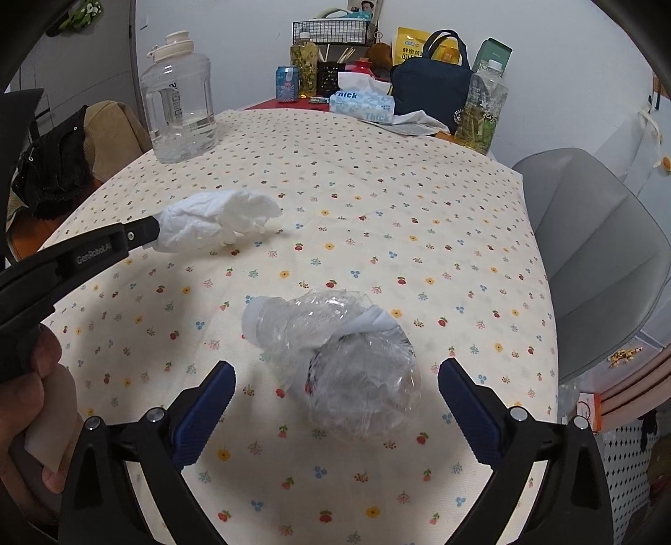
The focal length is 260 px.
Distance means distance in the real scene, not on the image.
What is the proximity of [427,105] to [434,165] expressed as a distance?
0.285m

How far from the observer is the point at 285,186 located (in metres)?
0.279

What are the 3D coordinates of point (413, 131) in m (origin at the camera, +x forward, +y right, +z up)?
(0.470, 0.170, 0.340)

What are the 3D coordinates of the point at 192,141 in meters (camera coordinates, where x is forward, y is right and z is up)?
(0.318, -0.230, 0.234)

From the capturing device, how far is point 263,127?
1.382ft

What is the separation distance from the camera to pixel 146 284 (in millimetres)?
182

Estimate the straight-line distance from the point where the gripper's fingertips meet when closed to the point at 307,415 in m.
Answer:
0.043

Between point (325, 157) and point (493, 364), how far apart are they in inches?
12.94

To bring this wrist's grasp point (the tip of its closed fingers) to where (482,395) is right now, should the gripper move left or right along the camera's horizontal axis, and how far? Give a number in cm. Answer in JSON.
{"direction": "right", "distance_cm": 5.2}

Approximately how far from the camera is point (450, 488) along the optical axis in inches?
4.30

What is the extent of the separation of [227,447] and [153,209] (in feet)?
0.913

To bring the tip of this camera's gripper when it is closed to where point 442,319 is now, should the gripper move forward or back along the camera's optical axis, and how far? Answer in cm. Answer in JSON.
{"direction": "forward", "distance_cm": 5.6}

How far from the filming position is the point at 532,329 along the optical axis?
184 mm

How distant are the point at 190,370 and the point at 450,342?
0.600ft

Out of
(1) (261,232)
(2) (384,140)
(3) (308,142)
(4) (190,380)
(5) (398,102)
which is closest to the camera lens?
(4) (190,380)

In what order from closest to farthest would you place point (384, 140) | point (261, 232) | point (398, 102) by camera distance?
point (261, 232) < point (384, 140) < point (398, 102)

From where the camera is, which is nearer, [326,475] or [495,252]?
[326,475]

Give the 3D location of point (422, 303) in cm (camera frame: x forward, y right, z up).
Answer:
(19.3, 6.8, -1.3)

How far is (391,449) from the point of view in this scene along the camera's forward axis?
127mm

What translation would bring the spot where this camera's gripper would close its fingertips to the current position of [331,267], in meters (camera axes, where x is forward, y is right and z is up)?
(0.078, -0.004, 0.052)

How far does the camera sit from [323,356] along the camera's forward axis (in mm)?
114

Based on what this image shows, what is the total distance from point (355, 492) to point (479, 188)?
0.409 m

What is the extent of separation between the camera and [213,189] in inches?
10.71

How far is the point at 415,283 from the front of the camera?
0.672 feet

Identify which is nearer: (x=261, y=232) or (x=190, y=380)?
(x=190, y=380)

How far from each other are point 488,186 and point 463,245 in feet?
0.662
